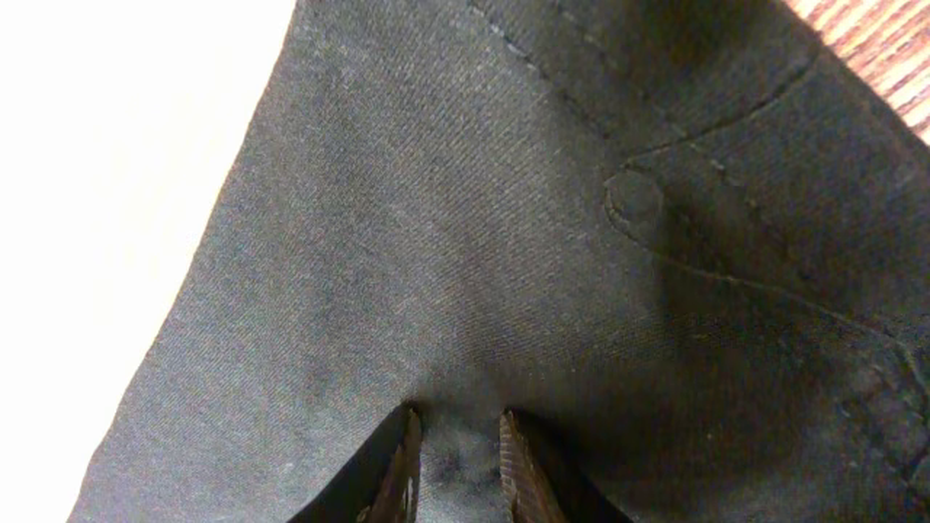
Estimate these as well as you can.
left or right from the fingertips to the grey garment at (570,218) - right
depth of the grey garment - 7.0 cm
Cam-frame fingertip up/down to face the grey garment - up
